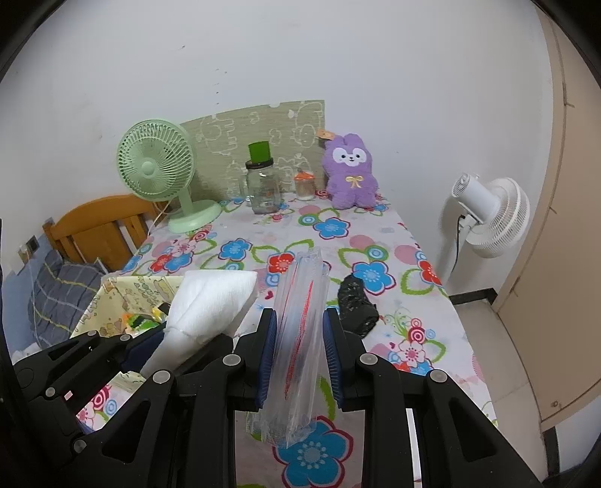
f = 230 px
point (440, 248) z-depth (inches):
33
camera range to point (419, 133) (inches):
22
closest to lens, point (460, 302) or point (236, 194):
point (236, 194)
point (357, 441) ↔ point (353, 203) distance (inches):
20
